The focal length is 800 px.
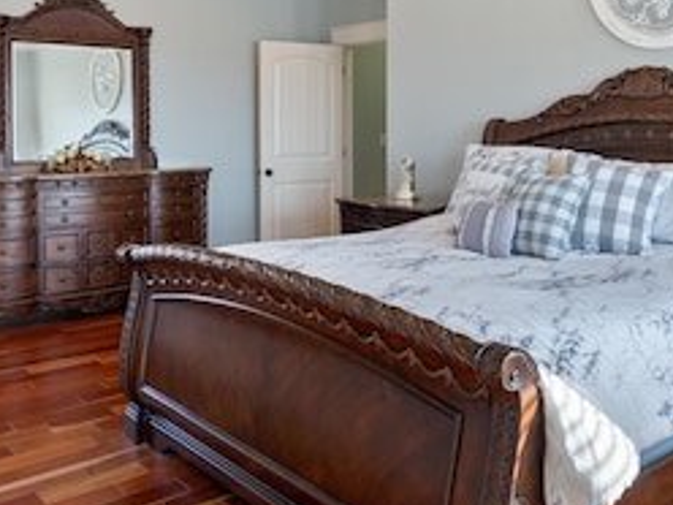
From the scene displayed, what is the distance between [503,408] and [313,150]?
16.8 ft

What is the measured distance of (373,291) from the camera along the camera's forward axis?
250 centimetres

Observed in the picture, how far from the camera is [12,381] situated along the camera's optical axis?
4283mm

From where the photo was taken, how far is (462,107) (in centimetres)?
486

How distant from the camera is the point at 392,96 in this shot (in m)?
5.36

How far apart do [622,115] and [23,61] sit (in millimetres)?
3990

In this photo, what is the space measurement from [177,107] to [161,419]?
350 centimetres

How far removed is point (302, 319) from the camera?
7.93 feet

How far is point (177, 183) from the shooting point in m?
5.83

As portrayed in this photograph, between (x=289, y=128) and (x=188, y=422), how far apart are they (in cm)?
385

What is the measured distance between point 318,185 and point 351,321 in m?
4.68

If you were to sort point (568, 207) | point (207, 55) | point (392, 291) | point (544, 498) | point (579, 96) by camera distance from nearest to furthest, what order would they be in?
point (544, 498)
point (392, 291)
point (568, 207)
point (579, 96)
point (207, 55)

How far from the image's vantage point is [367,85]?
25.6ft

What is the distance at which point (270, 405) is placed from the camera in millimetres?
2626

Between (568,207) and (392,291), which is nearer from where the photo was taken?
(392,291)

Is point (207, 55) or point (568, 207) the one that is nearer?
point (568, 207)

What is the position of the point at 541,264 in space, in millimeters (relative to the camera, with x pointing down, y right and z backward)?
(35, 764, -2939)

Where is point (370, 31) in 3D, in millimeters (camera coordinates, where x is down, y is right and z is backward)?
(-1835, 288, -6388)

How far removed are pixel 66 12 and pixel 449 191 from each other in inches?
117

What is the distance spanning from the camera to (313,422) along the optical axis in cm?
242

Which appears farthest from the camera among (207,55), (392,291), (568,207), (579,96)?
(207,55)

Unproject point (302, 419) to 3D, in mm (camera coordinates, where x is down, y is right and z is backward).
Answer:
(471, -88, -2472)

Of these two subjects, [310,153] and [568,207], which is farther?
[310,153]
